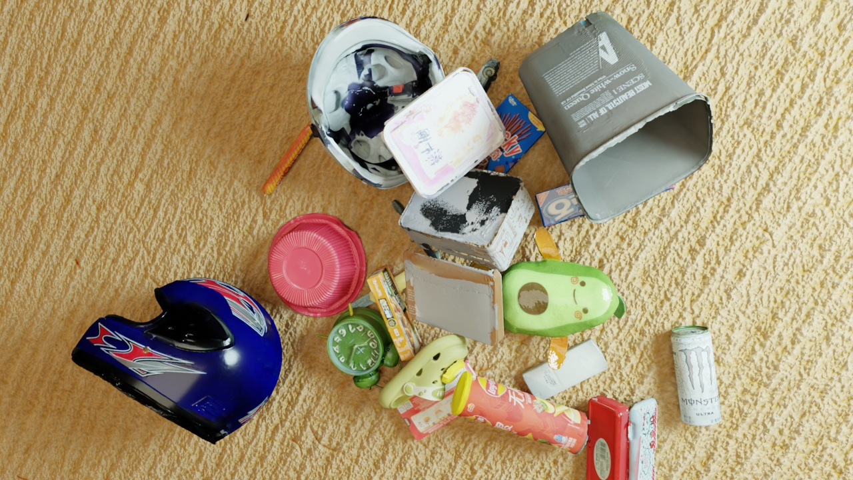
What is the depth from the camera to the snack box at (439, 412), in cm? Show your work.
Opposite edges: (404, 422), (475, 373)
Real span across the view ≈ 15.1 cm
Span in the image = √((475 - 404)² + (422 - 373)²) = 86 px
Focal length ≈ 610 px
Depth = focal length × real span / span in the image = 610 × 15.1 / 86 = 107.1 cm
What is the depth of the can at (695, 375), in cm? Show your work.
Opposite edges: (689, 325), (702, 425)
Real span across the view ≈ 15.7 cm
Span in the image = √((702 - 689)² + (425 - 325)²) = 101 px
Depth = focal length × real span / span in the image = 610 × 15.7 / 101 = 94.8 cm
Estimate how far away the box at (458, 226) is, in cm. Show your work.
Opposite edges: (411, 196), (523, 234)
Real span across the view ≈ 18.5 cm
Span in the image = √((523 - 411)² + (234 - 196)²) = 118 px
Depth = focal length × real span / span in the image = 610 × 18.5 / 118 = 95.6 cm
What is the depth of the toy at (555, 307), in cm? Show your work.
Opposite edges: (534, 235), (625, 312)
Real span across the view ≈ 19.1 cm
Span in the image = √((625 - 534)² + (312 - 235)²) = 119 px
Depth = focal length × real span / span in the image = 610 × 19.1 / 119 = 97.9 cm
